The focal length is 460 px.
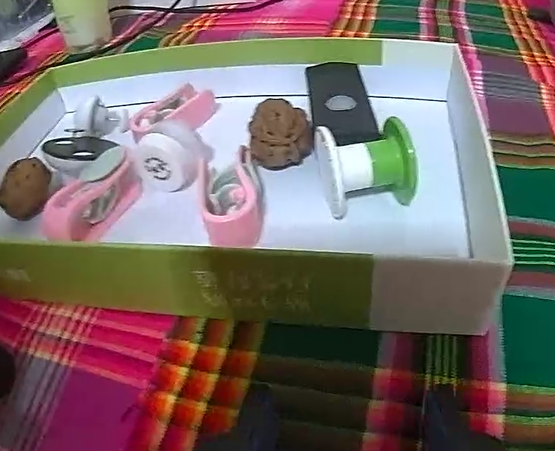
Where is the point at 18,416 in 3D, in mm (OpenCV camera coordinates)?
(-93, 62, 133)

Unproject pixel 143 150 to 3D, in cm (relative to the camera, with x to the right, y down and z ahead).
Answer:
(-5.7, -3.2, 18.8)

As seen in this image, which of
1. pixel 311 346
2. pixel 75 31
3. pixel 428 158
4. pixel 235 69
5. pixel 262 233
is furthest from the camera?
pixel 75 31

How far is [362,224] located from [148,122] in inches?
4.80

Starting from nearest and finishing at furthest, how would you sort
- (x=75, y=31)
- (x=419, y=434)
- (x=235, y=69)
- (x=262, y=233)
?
(x=419, y=434) < (x=262, y=233) < (x=235, y=69) < (x=75, y=31)

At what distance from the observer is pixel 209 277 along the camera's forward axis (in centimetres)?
13.2

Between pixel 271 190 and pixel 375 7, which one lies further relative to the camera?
pixel 375 7

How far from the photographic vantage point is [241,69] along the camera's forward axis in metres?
0.240

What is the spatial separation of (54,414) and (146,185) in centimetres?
11.1

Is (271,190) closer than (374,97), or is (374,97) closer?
(271,190)

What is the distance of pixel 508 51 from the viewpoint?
28.6cm

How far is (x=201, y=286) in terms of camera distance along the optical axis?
0.136 metres

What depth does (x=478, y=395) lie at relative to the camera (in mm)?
118

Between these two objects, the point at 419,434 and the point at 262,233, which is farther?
the point at 262,233

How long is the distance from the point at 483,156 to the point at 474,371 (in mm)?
73

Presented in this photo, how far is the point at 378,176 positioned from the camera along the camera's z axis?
0.163 m

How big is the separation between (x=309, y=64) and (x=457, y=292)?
157 millimetres

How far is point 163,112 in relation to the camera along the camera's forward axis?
229 millimetres

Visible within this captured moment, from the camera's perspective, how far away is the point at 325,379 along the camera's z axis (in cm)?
12.9

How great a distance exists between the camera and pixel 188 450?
119mm

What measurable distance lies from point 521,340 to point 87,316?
0.151 metres

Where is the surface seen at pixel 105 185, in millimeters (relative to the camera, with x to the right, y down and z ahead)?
(-71, -18, 181)

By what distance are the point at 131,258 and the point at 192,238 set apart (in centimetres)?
4.8
